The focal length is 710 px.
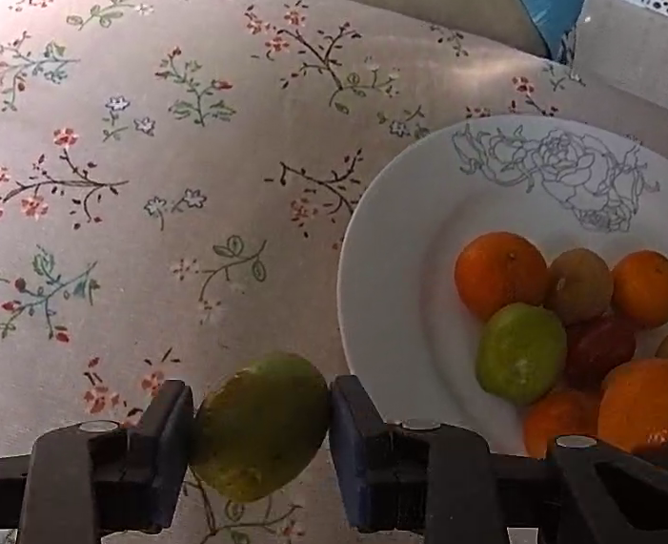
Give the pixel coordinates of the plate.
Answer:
[390,234]

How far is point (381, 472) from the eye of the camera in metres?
0.103

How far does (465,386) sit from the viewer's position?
23.1 cm

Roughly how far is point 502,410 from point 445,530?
0.157 meters

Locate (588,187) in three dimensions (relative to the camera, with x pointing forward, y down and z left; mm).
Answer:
(294, -35, -111)

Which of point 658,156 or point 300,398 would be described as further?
point 658,156

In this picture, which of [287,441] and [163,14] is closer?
[287,441]

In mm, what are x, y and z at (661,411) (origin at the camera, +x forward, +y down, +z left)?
(150, 33, -76)

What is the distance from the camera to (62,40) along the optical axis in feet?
1.021

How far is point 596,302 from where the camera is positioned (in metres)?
0.239

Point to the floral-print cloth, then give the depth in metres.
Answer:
(75, 157), 0.270 metres

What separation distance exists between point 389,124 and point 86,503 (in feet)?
0.819

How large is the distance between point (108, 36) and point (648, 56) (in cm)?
99.5

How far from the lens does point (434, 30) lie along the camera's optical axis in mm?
343

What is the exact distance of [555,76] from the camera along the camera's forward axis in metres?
0.338

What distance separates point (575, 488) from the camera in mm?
86

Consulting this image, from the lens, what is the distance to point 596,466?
0.305 ft

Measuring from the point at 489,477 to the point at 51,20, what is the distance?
31.9 cm
